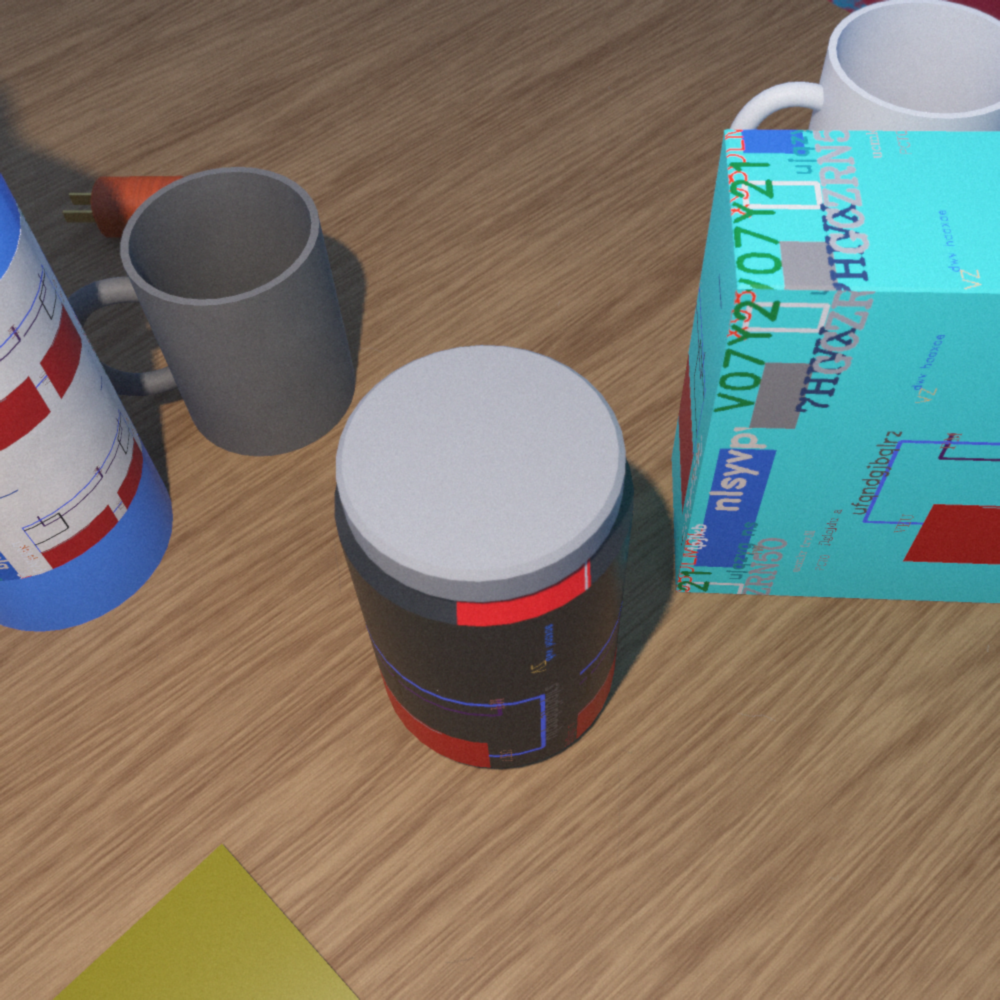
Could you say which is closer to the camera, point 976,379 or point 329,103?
point 976,379

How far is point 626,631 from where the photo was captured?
0.410m

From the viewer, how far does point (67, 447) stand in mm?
357

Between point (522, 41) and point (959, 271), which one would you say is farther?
point (522, 41)

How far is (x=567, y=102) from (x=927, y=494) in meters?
0.333

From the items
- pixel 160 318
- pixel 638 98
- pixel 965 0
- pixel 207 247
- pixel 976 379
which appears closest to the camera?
pixel 976 379

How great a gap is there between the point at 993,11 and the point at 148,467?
2.016 meters

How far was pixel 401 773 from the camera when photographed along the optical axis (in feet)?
1.255

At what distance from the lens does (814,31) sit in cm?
61.4

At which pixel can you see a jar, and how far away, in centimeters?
[488, 548], 27.6 centimeters

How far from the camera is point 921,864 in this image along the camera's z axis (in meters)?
0.359

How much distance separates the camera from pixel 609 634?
337mm

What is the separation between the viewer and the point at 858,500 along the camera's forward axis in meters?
0.359

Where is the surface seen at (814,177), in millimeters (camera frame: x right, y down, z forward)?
(88, -90, 303)

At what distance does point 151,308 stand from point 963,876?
34.5 cm

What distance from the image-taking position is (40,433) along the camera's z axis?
13.55 inches

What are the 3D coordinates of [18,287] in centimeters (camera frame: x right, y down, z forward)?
(-14.0, -6.2, 31.5)

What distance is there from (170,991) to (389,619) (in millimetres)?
149
